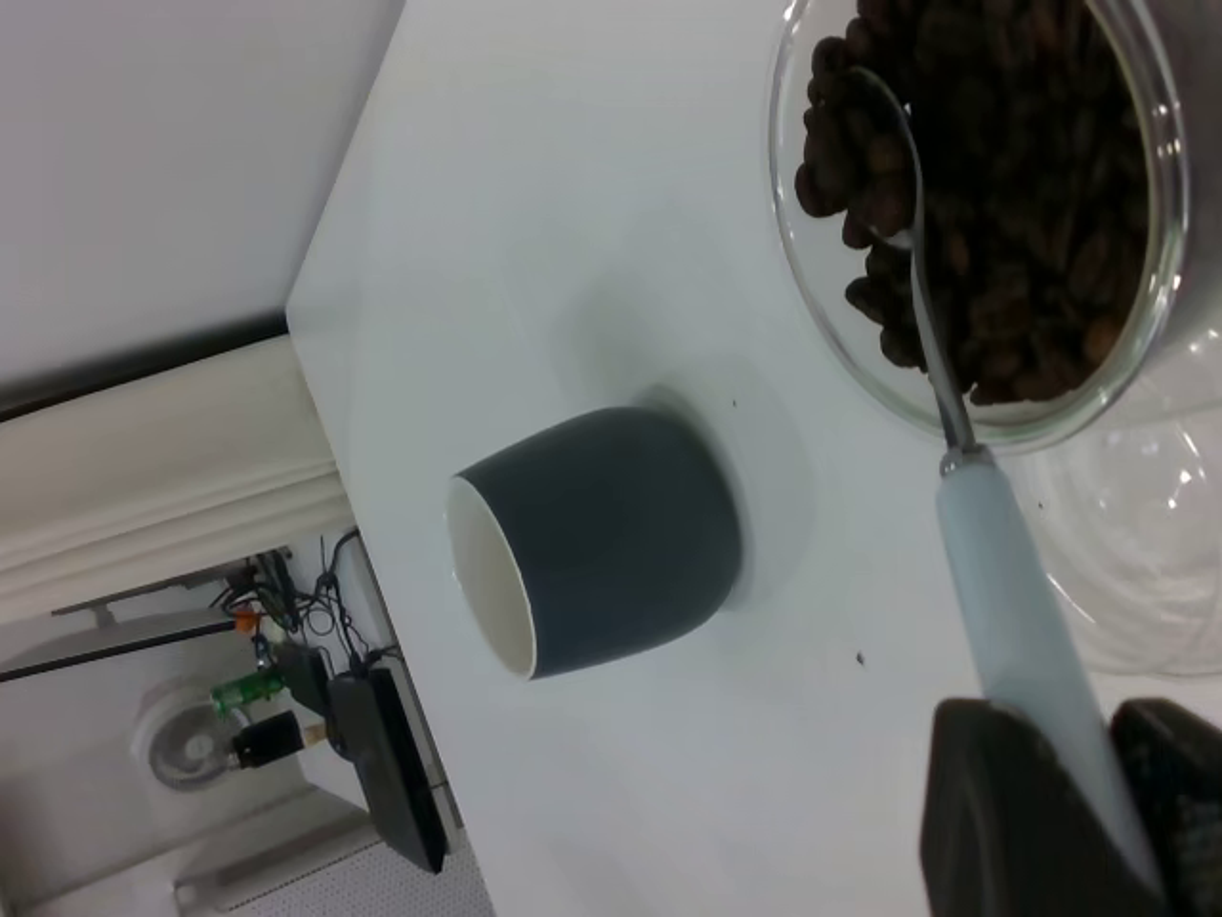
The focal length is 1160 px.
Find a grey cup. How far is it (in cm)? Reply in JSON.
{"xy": [613, 533], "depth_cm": 40.8}
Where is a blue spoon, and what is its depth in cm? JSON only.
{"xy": [1005, 574], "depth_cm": 14.4}
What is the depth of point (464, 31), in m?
0.52
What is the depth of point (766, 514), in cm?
41.9
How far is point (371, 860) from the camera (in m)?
3.31
